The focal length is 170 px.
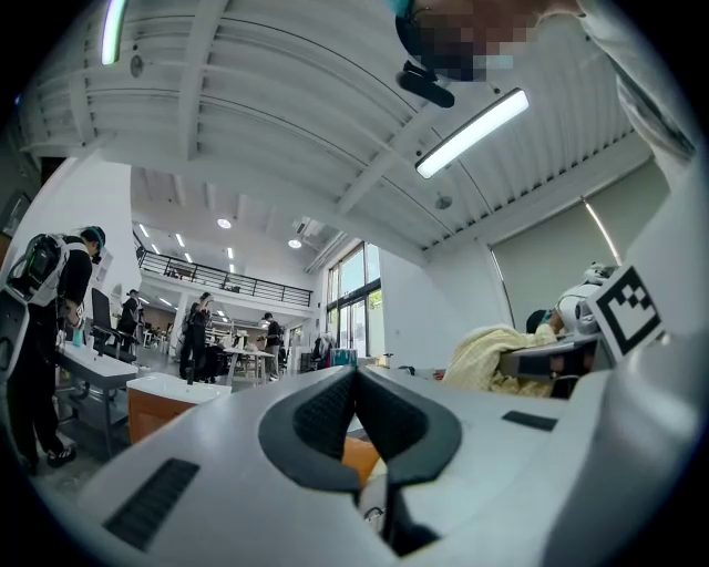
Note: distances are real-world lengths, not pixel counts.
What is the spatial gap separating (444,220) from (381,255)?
2.147m

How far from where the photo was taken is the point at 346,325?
5773 millimetres

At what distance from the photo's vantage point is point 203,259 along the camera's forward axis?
5400mm

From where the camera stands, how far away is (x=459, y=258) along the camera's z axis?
2642mm

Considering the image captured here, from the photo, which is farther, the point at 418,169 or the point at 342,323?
the point at 342,323

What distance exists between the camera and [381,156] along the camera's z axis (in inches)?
56.97

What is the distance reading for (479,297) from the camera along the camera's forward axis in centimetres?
224.9

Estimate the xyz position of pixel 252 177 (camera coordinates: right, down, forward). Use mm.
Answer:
(-1133, -1189, 1541)

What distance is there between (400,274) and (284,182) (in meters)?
2.930

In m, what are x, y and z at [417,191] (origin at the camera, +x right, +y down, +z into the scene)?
(0.836, -1.187, 1.923)

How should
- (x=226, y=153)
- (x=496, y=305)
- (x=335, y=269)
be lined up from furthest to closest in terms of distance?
(x=335, y=269) → (x=496, y=305) → (x=226, y=153)

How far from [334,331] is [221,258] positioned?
553.3 centimetres

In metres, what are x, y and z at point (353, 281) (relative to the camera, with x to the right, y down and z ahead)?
(0.058, -0.029, 6.004)

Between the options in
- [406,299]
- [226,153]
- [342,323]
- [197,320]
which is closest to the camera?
[226,153]

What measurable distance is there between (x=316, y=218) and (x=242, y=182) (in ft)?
3.229

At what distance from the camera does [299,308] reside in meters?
7.516

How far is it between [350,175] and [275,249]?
20.979 ft

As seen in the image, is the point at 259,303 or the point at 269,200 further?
the point at 259,303

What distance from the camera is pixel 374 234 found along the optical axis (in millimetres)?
2430

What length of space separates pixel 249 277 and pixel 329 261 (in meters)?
3.528

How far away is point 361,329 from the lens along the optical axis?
16.563 ft

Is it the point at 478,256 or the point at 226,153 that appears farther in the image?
the point at 478,256

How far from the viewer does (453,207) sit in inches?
84.39
